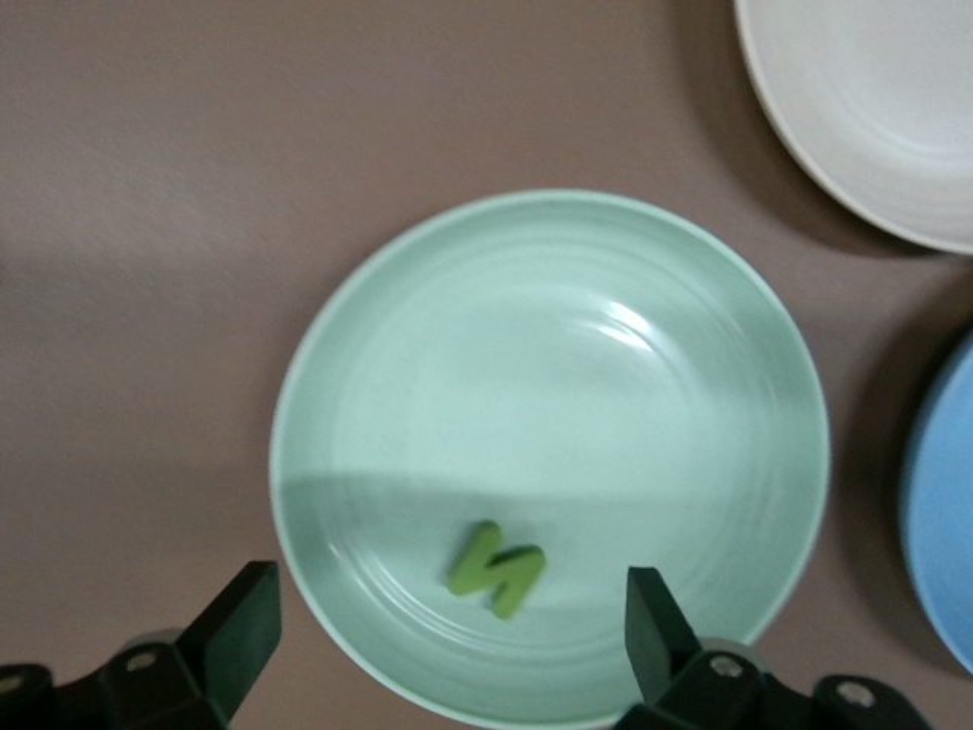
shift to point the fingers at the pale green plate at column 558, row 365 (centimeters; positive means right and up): 4, 6
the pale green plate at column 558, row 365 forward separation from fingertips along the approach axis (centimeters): 7
